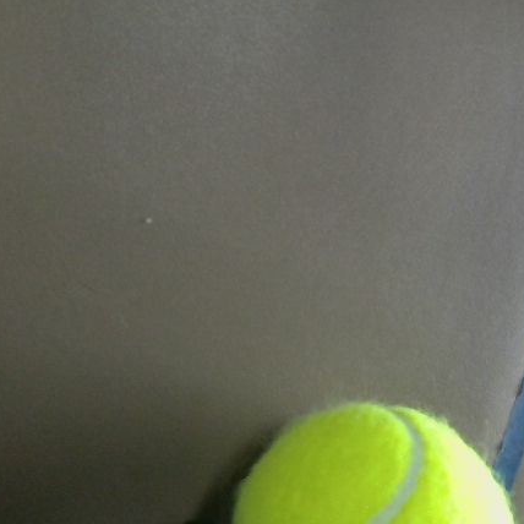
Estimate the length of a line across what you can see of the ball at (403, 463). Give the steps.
Real size ≈ 5.4 cm
Endpoints: (256, 463), (484, 463)
Size in the image = 484 - 256 = 228 px
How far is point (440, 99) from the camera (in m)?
0.179
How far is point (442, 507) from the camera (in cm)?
11.6
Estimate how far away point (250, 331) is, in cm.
15.9
